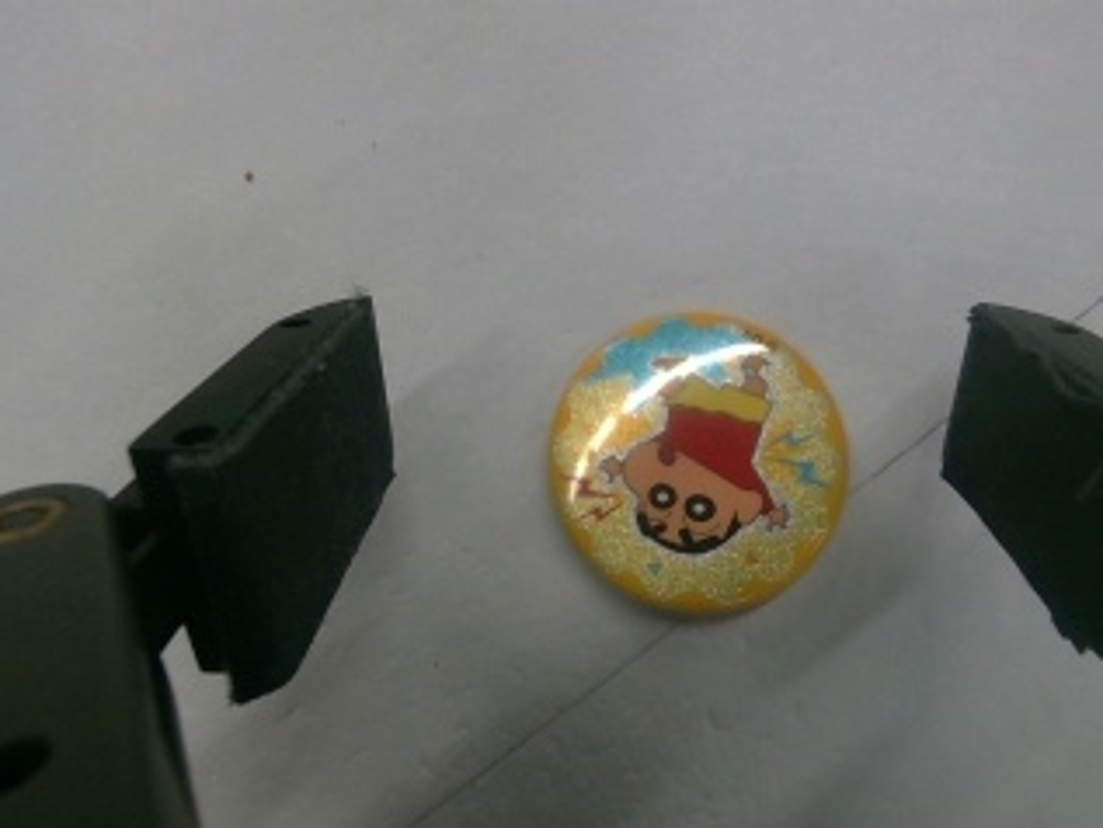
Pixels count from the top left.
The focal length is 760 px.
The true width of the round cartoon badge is 1.7 inches.
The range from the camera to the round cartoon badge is 4.2 inches.
